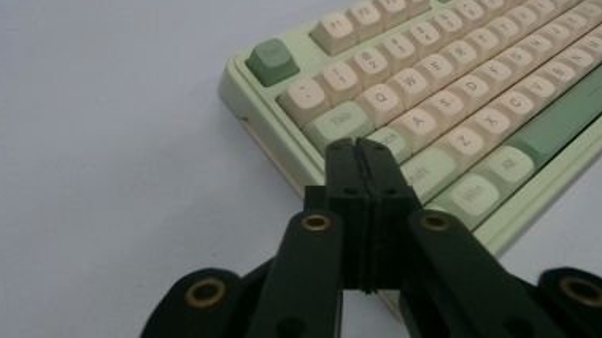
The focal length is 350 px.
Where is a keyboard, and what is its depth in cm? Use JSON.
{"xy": [480, 69], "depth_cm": 17.2}
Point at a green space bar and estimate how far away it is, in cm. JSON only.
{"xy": [540, 138], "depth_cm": 15.0}
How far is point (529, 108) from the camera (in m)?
0.16
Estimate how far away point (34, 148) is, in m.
0.17
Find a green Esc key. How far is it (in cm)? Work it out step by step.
Position in the image: (272, 64)
Edge pixels: (260, 43), (279, 80)
Span in the image = sqrt((279 - 260)**2 + (80 - 43)**2) = 42 px
Physical span ~ 1.9 cm
Depth = focal length * physical span / span in the image = 350 * 1.9 / 42 = 15.8 cm
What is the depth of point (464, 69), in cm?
17.4
